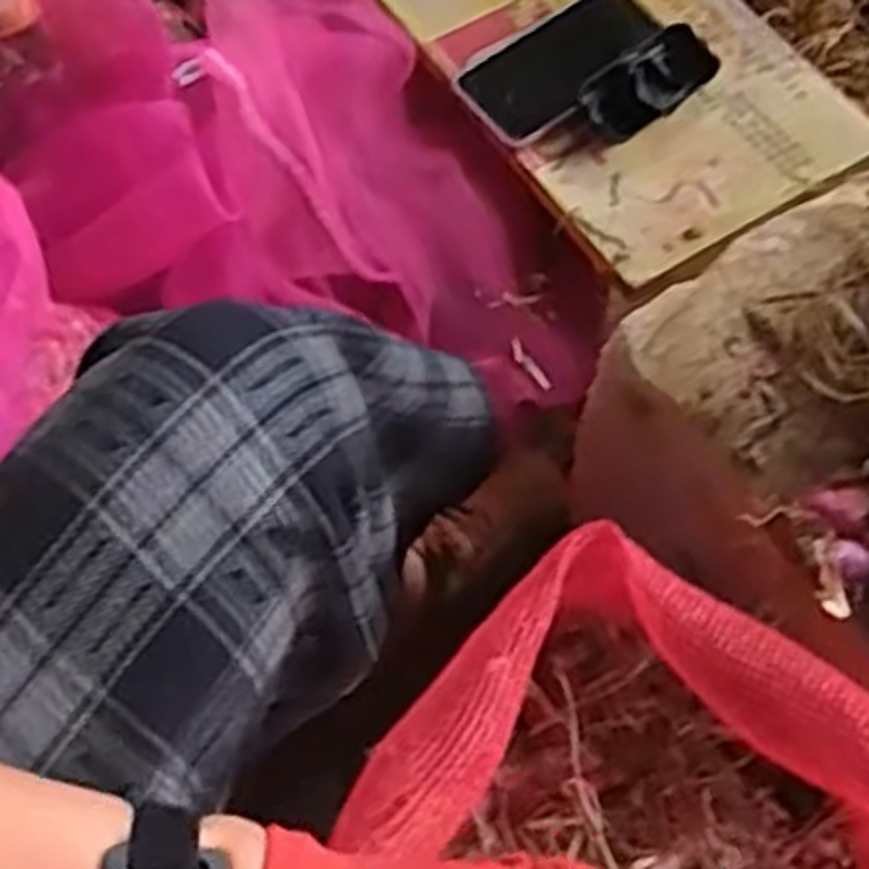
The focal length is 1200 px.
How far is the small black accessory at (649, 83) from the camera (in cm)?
86.7
